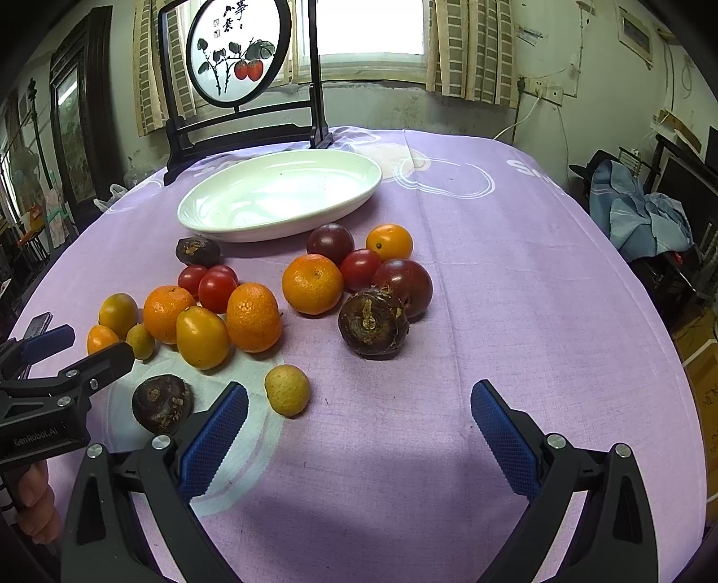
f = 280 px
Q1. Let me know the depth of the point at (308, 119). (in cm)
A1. 94.2 cm.

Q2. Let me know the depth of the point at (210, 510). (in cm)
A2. 10.2 cm.

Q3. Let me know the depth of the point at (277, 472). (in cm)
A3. 12.2 cm.

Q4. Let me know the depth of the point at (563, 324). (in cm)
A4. 17.7 cm.

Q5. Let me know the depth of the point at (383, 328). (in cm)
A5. 15.6 cm.

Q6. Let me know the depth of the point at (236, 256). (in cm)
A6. 24.7 cm.

